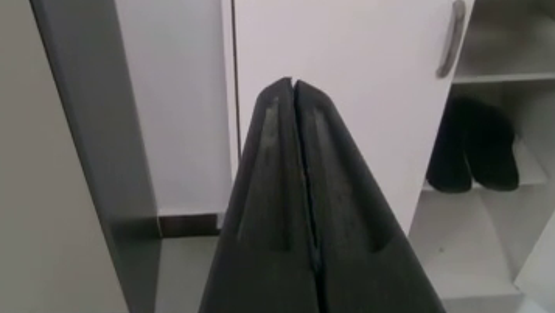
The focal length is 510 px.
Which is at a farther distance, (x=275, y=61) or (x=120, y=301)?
(x=120, y=301)

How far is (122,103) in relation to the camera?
791 mm

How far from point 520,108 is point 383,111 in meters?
0.394

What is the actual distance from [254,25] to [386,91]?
177 mm

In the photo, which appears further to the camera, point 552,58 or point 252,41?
point 552,58

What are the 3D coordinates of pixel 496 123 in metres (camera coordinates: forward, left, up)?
(0.850, -0.364, 0.055)

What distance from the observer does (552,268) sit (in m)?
0.827

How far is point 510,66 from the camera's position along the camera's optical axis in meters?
0.681

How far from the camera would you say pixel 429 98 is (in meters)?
0.596

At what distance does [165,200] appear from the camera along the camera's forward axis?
3.528 ft

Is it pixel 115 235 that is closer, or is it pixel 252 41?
pixel 252 41

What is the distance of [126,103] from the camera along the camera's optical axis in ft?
2.714

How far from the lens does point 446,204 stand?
1.032 m

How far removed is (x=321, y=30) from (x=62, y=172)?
1.205 ft

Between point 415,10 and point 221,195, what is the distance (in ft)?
2.162

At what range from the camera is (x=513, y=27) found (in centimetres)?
74.4

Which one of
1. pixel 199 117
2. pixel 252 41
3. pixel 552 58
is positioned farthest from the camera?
pixel 199 117

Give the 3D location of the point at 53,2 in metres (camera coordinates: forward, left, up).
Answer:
(0.499, 0.231, 0.159)

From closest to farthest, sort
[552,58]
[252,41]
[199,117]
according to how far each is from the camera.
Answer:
[252,41] → [552,58] → [199,117]

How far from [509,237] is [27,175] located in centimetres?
80.2

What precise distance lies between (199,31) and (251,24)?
328 mm

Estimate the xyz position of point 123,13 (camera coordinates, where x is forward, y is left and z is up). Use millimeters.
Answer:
(776, 244, 227)

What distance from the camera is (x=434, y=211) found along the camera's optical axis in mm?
1024
